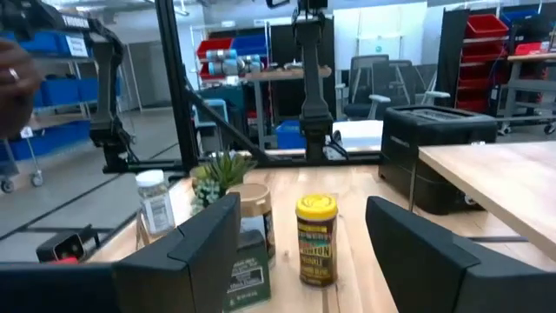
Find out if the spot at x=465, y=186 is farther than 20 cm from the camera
Yes
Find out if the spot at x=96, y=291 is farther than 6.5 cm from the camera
No
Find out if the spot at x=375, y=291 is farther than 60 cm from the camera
No
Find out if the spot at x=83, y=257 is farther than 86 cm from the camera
No
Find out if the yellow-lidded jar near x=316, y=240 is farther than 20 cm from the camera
Yes
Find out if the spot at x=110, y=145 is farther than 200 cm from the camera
No
